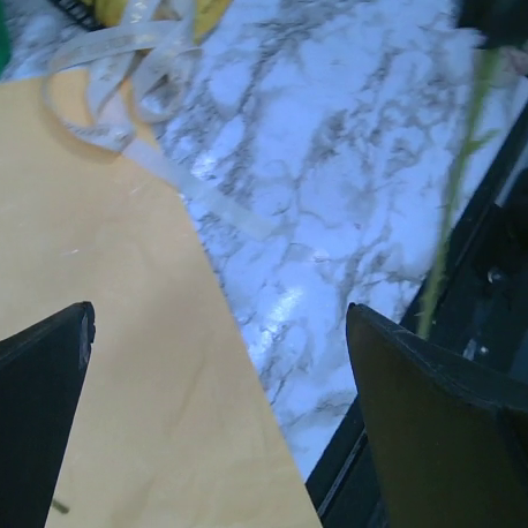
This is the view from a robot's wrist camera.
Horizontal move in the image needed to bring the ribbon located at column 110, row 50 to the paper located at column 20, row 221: left.
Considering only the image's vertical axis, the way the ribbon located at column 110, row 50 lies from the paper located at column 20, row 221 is up.
